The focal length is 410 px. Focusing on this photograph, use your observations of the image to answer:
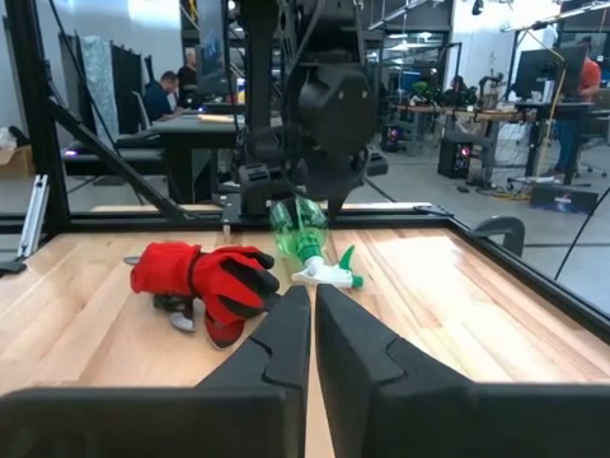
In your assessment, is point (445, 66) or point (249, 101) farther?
point (445, 66)

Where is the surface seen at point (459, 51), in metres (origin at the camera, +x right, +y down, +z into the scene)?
(1.969, -2.276, 5.440)

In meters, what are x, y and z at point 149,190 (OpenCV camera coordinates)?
(-0.280, -0.069, 0.718)

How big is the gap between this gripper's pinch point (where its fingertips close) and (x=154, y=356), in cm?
33.9

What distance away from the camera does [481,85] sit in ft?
17.18

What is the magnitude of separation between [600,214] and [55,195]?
182.12 inches

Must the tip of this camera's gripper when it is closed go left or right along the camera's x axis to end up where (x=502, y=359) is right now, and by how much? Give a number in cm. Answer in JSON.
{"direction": "right", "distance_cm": 19.0}

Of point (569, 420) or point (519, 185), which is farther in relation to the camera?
point (519, 185)

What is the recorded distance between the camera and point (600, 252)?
3140 millimetres

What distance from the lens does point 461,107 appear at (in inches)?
212.27

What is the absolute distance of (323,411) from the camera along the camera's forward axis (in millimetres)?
337

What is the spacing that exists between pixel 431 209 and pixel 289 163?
0.45 meters

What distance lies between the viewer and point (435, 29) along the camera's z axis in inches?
219.57

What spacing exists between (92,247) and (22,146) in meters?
5.46

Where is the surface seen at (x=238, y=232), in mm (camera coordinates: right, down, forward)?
(-123, 6, 744)

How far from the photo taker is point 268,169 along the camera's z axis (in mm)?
680

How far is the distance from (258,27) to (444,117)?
5.50m

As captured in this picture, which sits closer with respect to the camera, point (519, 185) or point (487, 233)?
point (487, 233)

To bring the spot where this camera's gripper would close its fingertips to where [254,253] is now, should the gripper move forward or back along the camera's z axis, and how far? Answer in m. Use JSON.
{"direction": "forward", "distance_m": 0.343}

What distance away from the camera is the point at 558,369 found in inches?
15.92

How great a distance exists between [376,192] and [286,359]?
4200 mm

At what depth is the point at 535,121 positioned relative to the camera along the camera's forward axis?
14.036ft

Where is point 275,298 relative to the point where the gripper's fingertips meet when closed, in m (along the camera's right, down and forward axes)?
(-0.034, 0.053, 0.317)

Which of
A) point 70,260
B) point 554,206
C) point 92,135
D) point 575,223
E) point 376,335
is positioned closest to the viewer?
point 376,335

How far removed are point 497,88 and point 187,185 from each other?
502.6cm

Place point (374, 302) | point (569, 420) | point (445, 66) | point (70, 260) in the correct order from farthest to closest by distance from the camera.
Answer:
point (445, 66) → point (70, 260) → point (374, 302) → point (569, 420)

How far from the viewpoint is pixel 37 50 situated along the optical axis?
2.038 feet
